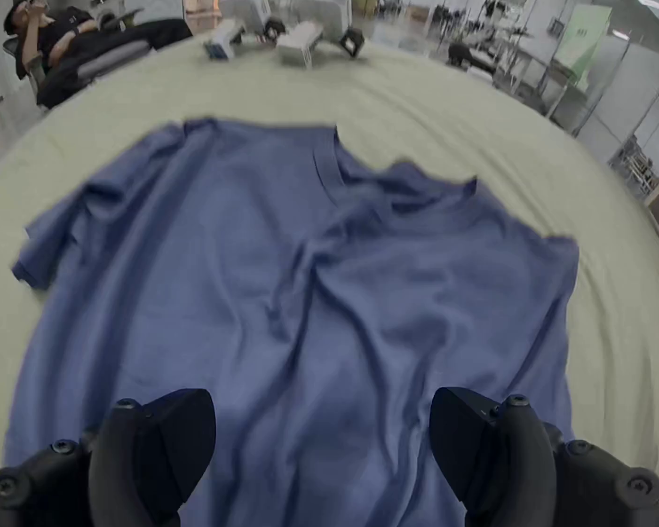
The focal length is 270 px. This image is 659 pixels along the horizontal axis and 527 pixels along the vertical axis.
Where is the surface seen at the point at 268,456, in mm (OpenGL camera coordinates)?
(-31, -99, -111)

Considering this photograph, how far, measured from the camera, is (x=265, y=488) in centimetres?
10.1

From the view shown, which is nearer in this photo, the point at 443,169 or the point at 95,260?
the point at 95,260

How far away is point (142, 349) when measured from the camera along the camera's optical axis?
0.432 ft

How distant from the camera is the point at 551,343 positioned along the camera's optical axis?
0.555 ft

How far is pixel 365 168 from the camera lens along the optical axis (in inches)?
9.29

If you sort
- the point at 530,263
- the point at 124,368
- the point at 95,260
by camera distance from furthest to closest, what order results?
the point at 530,263
the point at 95,260
the point at 124,368

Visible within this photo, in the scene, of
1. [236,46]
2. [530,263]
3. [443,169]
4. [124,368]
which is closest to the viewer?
[124,368]

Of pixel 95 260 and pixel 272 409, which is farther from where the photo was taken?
pixel 95 260

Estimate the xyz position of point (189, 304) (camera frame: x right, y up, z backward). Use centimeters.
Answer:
(-8.8, -2.5, -15.1)

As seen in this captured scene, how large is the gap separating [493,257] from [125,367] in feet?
0.940

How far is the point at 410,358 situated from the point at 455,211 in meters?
0.143

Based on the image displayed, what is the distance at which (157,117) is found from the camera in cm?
26.3

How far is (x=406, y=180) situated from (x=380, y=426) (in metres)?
0.196

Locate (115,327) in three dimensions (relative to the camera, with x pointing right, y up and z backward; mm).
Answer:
(-136, -40, -130)

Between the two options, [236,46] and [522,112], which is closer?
[236,46]

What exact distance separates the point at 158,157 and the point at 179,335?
16.8cm

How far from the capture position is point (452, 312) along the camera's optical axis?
0.166 meters

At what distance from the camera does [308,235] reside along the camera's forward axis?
18.6 centimetres

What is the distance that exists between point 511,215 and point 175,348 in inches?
12.81

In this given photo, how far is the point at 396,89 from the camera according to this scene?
39.9 centimetres

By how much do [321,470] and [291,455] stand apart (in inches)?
0.70

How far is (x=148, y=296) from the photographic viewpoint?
0.490ft
